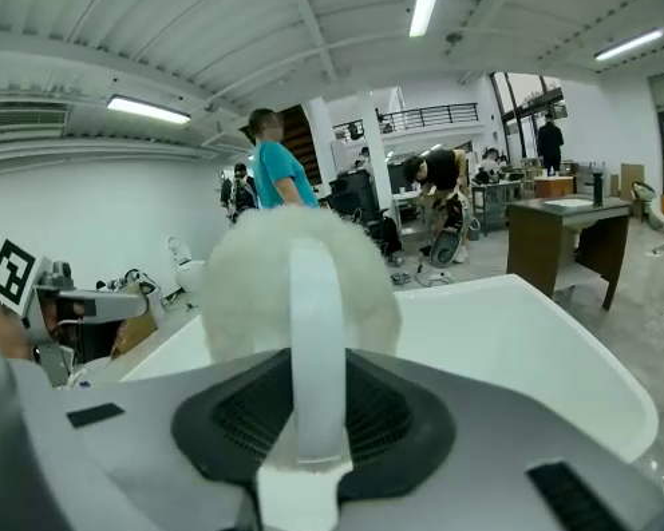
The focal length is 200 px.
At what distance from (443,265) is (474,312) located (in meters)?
1.562

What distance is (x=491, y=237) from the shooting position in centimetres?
243.6

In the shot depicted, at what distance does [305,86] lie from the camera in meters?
2.307

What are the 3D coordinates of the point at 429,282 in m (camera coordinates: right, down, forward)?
(0.912, 0.173, 1.821)

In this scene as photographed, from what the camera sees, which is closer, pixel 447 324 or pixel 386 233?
pixel 447 324

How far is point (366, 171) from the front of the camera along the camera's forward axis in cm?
304.2

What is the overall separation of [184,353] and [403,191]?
311.5cm

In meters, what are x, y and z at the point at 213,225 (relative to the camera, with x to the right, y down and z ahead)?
(-2.524, -0.825, 3.845)

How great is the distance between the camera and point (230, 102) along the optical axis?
228.7 centimetres

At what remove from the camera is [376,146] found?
256.6 centimetres

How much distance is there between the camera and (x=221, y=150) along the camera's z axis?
342.2cm

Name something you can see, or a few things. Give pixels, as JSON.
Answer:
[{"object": "brush", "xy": [252, 288]}, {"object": "tub", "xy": [521, 339]}]

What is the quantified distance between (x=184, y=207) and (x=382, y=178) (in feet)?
11.456

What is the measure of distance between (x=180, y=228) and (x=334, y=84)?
3.474 m

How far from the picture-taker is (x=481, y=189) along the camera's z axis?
2362 mm

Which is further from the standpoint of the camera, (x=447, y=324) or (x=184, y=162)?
(x=184, y=162)

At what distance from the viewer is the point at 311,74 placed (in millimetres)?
2159

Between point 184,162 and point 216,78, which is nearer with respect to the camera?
point 216,78
